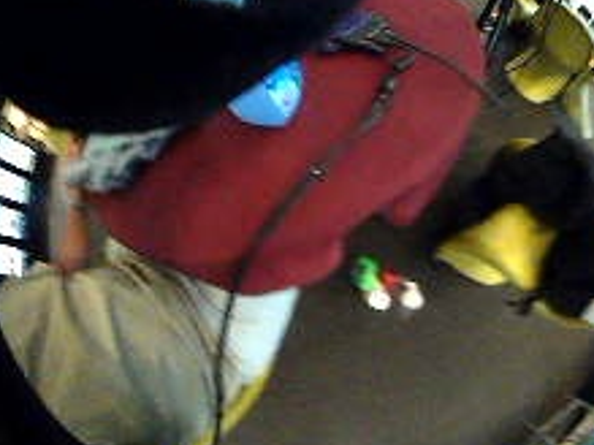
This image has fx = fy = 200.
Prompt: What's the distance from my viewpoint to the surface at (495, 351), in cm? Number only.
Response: 60.3

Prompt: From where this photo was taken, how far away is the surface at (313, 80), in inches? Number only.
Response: 8.2

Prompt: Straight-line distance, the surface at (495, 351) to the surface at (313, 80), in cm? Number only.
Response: 132.1

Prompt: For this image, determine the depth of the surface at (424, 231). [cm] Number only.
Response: 75.8

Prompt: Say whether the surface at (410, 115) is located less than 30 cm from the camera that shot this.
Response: yes

